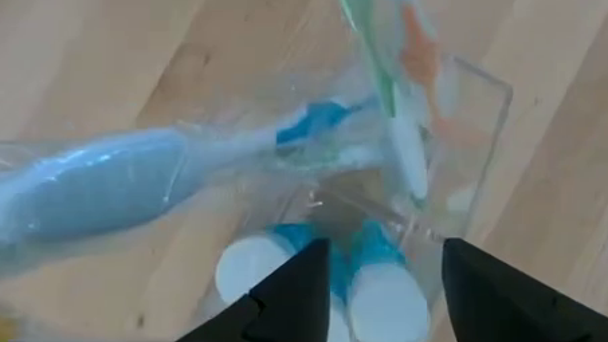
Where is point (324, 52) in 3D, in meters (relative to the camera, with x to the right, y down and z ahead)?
(0.011, -0.060, 0.222)

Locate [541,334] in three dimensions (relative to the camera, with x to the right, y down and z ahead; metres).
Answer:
(0.034, 0.024, 0.059)

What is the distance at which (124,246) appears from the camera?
0.224 m

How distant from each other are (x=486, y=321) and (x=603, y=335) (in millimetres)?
23

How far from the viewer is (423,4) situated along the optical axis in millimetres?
219

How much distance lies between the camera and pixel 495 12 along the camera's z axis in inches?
8.51

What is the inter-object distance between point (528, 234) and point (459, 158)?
5.1 cm

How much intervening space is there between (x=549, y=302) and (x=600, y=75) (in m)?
0.196

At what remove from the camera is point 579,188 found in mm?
208

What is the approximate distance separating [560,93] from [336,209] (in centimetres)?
13.0

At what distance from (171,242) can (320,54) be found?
0.120 m

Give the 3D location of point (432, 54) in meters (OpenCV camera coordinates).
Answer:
(0.066, -0.060, 0.217)

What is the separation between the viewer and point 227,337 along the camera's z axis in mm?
62

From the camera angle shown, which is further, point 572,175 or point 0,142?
point 0,142

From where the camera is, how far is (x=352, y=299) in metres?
0.121

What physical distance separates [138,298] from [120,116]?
0.092 m

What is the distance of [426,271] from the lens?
0.694 ft

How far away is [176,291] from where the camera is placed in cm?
22.0

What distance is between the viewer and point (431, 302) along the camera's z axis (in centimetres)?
21.1
